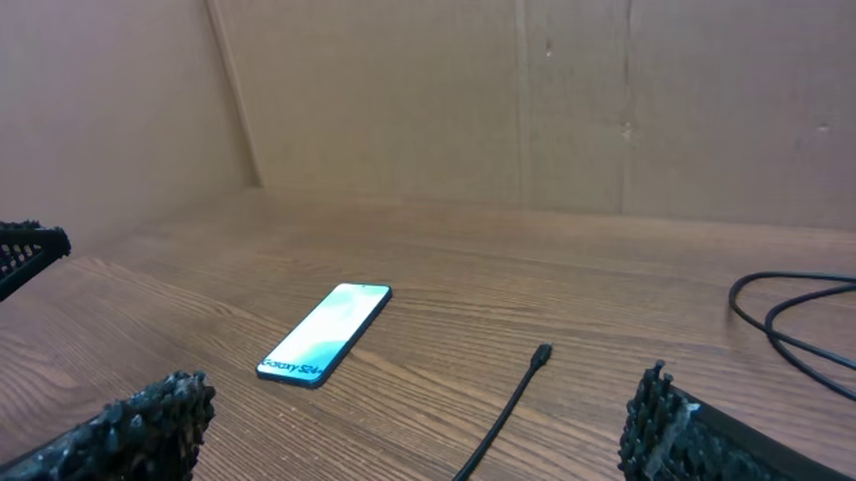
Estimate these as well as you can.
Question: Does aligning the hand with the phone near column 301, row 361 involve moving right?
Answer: no

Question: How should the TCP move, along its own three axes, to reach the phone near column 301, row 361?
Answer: left by 4.6 inches / down by 8.0 inches / forward by 9.8 inches

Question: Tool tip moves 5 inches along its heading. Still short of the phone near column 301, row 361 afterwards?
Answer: yes

